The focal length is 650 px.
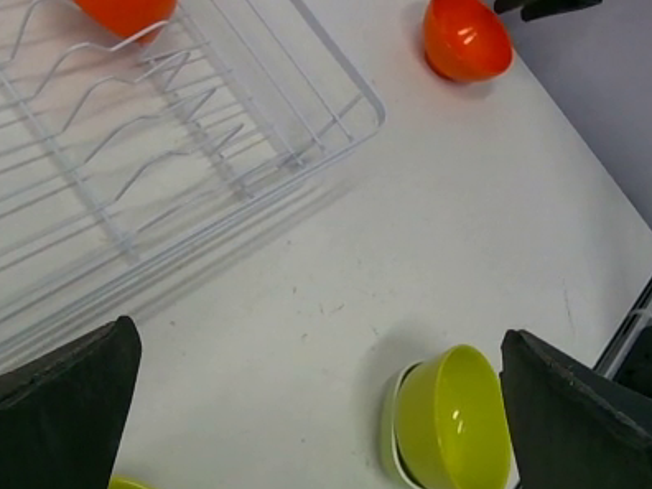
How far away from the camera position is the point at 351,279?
0.549 m

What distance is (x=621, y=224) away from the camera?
795 millimetres

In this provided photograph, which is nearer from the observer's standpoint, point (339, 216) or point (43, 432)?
point (43, 432)

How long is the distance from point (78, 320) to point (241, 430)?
13.2 centimetres

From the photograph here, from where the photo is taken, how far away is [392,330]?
0.548m

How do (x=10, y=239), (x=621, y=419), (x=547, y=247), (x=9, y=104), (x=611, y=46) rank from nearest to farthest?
(x=621, y=419), (x=10, y=239), (x=9, y=104), (x=547, y=247), (x=611, y=46)

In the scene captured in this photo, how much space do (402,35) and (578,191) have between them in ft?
0.930

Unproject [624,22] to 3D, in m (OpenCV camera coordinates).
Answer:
(0.361, -0.268, 0.771)

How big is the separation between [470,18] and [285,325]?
0.438m

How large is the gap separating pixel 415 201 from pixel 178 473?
13.29 inches

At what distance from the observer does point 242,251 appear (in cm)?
50.7

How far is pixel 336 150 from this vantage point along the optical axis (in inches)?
23.61

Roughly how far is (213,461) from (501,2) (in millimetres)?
552

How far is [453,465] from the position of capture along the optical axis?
488 millimetres

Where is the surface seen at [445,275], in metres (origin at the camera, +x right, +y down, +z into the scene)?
(0.113, 0.030, 0.606)

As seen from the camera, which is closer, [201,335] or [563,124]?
[201,335]

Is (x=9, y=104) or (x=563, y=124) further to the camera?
(x=563, y=124)

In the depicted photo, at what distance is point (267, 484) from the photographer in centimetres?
44.0

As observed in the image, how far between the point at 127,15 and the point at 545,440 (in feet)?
1.402

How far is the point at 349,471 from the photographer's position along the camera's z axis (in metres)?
0.474

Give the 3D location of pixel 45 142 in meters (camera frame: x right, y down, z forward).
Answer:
(-0.199, -0.072, 0.463)

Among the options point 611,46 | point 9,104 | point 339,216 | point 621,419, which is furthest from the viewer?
point 611,46

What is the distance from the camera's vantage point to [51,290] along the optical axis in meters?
0.423
